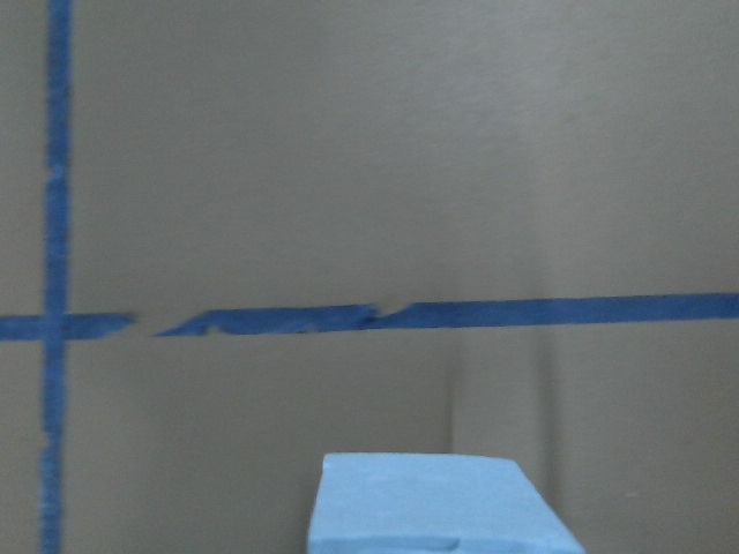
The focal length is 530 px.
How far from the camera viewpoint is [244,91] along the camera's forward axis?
21.6 centimetres

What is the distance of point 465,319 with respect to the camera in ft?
0.693

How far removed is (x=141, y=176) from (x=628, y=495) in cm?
23.1

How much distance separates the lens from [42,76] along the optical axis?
0.712 feet

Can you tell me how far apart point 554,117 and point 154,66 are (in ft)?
0.536

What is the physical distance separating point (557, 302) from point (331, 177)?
0.336 ft

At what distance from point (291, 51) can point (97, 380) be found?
0.504 ft

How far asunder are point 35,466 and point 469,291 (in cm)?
18.8

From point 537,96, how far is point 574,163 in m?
0.031

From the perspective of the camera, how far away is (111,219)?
21.5 cm

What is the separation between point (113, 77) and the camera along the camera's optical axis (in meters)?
0.217

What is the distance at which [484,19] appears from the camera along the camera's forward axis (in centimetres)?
21.7

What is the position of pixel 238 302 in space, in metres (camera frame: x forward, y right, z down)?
(0.213, -0.053, 0.011)

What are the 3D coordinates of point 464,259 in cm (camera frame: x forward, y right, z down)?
(21.3, 3.7, -0.6)

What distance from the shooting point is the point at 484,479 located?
157 mm

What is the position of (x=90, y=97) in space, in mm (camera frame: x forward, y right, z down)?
(217, -114, -72)

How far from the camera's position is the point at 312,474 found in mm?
210

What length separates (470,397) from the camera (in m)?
0.210
